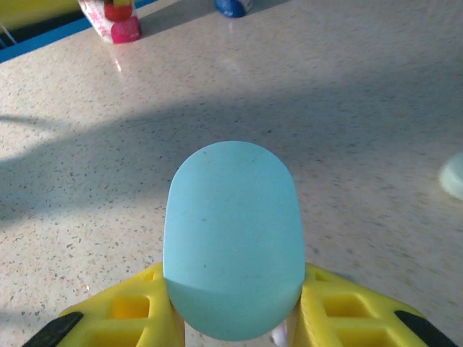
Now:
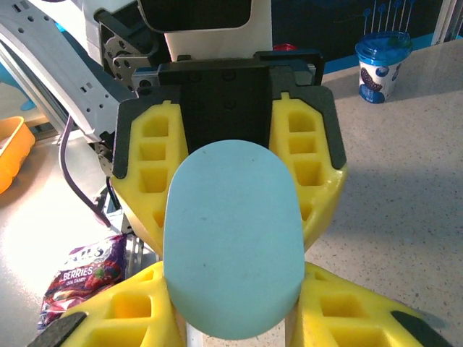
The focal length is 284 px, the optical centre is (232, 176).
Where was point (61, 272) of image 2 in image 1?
out of view
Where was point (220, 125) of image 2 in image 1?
out of view
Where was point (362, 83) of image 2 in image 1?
out of view
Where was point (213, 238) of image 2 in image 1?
moved
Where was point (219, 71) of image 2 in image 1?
out of view
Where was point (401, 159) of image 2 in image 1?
[273, 77]
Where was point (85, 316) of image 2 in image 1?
on the gripper
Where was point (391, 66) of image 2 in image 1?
out of view
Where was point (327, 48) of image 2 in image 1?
out of view
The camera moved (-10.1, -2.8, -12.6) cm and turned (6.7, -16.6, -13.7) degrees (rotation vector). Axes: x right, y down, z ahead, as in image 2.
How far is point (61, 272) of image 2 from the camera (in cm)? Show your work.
Same point in image 1: out of view, so can't triangulate
Estimated depth ≈ 40.0 cm
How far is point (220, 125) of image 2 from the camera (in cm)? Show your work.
Same point in image 1: out of view, so can't triangulate
Estimated depth ≈ 15.2 cm
